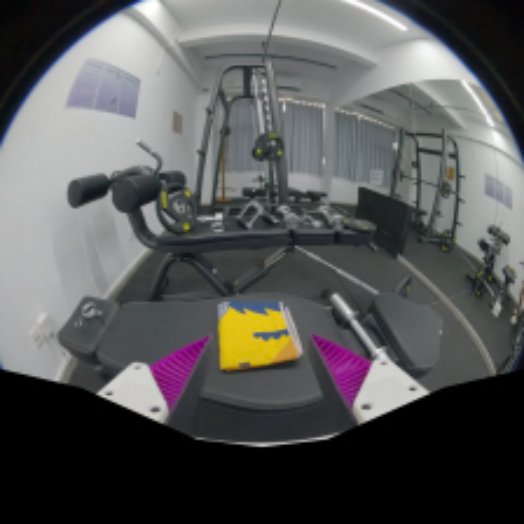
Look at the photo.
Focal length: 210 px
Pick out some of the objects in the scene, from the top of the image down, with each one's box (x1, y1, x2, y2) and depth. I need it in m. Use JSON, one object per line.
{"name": "grey curtain", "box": [225, 98, 262, 171], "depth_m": 3.719}
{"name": "grey curtain", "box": [281, 103, 325, 175], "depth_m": 4.039}
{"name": "grey curtain", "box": [335, 112, 395, 187], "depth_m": 4.242}
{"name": "black weight plate", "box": [253, 133, 283, 161], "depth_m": 1.910}
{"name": "wall poster", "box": [370, 171, 384, 185], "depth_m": 2.510}
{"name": "black flat panel", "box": [356, 187, 412, 257], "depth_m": 2.238}
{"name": "black weight plate", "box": [159, 189, 196, 234], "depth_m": 0.909}
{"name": "black weight bench", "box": [306, 189, 328, 204], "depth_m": 2.972}
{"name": "chrome dumbbell", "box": [276, 206, 302, 229], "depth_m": 0.989}
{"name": "chrome dumbbell", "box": [318, 206, 344, 232], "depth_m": 0.993}
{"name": "black weight plate", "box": [344, 218, 377, 234], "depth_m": 1.010}
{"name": "yellow and blue towel", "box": [218, 302, 302, 372], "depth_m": 0.464}

